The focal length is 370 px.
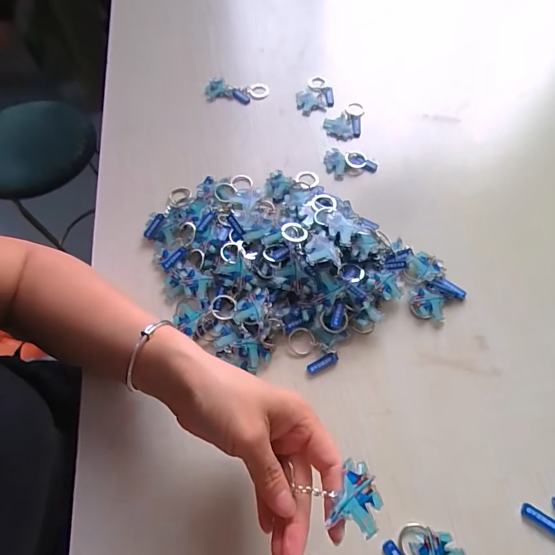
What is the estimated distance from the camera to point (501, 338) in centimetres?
34.1

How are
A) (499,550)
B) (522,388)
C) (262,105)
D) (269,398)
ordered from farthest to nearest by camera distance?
(262,105) → (522,388) → (499,550) → (269,398)

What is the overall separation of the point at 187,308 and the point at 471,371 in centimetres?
26.6

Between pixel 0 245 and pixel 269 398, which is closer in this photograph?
pixel 269 398

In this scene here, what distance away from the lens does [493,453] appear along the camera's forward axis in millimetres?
295

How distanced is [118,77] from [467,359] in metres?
1.33

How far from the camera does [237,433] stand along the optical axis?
0.720 ft

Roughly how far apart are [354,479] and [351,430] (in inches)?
2.98

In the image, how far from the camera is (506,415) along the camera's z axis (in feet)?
1.01

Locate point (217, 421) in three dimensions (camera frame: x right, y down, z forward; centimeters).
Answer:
(-3.6, 8.6, 22.2)

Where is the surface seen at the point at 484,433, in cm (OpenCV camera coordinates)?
(16.9, 12.8, 30.2)

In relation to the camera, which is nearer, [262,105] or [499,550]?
[499,550]

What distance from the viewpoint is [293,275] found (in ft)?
1.11

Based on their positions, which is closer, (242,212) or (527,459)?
(527,459)

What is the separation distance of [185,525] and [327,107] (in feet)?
1.56

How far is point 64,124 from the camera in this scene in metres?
0.91

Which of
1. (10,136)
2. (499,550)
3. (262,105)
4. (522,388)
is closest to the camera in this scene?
(499,550)

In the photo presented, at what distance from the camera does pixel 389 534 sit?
271 millimetres

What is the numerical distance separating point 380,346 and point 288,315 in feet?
0.29

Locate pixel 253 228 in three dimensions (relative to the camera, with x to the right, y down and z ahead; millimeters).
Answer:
(-25, -50, 377)

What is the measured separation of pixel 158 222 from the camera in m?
0.39

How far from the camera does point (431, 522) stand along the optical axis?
0.27 meters

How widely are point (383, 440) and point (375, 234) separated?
188 mm
